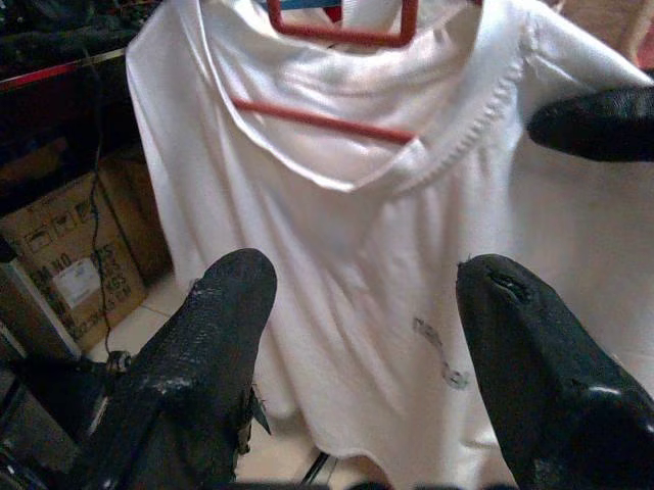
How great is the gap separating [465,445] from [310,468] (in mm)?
578

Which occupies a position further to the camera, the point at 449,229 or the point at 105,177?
the point at 105,177

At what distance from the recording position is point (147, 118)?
40.5cm

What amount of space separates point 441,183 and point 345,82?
0.092 metres

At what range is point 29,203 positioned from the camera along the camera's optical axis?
2.756 feet

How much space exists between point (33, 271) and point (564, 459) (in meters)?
1.040

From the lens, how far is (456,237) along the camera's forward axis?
25.0 centimetres

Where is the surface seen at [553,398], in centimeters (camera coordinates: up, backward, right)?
(-2.3, -6.2, 3.4)

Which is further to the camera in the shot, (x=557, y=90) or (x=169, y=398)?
(x=557, y=90)

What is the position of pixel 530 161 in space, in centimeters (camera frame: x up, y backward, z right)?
(4.2, -20.7, 10.1)

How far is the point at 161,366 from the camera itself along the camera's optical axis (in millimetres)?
59

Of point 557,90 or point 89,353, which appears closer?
point 557,90

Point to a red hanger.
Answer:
(325, 117)

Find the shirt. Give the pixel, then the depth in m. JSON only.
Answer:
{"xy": [337, 264], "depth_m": 0.367}

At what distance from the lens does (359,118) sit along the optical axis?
276 mm

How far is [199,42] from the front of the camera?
0.278 m

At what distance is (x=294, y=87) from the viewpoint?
289mm

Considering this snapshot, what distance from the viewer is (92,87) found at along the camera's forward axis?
55.5cm

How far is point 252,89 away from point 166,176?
0.210 meters
